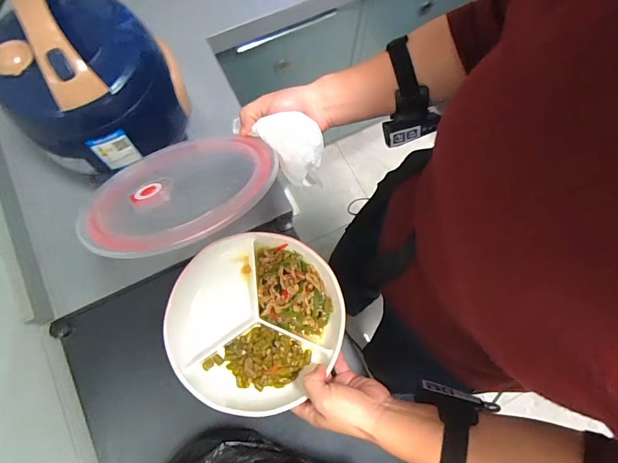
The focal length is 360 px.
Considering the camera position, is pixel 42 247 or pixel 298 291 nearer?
pixel 298 291

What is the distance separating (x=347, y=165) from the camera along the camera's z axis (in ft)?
4.604

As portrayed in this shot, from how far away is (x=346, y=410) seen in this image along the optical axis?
0.361m

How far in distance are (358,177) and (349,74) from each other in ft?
3.366

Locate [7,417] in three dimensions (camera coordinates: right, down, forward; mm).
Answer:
(-432, 267, 521)

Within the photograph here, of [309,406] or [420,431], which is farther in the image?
[309,406]

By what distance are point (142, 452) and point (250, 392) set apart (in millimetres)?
224

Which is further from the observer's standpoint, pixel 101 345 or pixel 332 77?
pixel 101 345

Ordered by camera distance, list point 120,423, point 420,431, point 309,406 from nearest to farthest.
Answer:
point 420,431, point 309,406, point 120,423

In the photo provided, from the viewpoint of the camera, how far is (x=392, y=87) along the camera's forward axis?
403 millimetres

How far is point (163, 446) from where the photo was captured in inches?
20.53

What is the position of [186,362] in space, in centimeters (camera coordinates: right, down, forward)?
(-13.5, 14.5, 40.1)

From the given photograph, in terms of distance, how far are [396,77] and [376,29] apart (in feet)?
2.010

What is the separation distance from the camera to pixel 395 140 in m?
0.454

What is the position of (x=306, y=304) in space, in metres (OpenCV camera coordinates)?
(-0.003, 0.086, 0.427)

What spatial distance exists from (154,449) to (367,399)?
0.341m

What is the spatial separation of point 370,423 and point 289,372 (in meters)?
0.112

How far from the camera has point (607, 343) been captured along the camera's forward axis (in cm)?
17.7

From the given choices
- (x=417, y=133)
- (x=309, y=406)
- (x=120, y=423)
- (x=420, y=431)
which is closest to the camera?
(x=420, y=431)

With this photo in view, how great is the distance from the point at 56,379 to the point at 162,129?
0.387 metres

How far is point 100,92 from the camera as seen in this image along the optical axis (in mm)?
407

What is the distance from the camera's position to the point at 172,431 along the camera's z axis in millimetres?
537

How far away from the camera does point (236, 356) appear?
0.424 m
